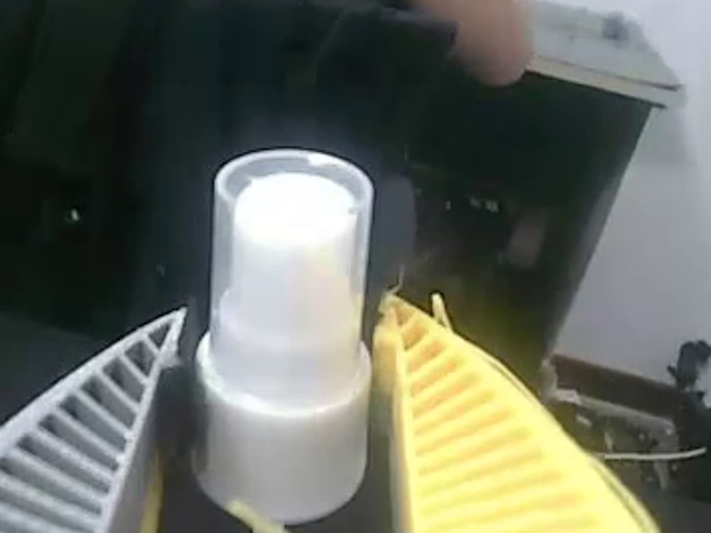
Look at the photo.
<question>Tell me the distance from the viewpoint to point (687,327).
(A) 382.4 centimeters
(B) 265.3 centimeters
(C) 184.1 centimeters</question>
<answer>C</answer>
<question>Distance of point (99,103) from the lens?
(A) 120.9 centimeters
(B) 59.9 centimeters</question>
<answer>B</answer>
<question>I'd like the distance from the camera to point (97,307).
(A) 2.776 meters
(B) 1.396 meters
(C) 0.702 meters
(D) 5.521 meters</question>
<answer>C</answer>
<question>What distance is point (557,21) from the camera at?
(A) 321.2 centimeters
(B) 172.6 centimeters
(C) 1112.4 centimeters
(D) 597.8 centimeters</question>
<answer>B</answer>
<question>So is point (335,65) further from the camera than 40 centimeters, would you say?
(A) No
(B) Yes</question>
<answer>B</answer>
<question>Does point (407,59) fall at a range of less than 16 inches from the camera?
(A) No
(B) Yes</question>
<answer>A</answer>
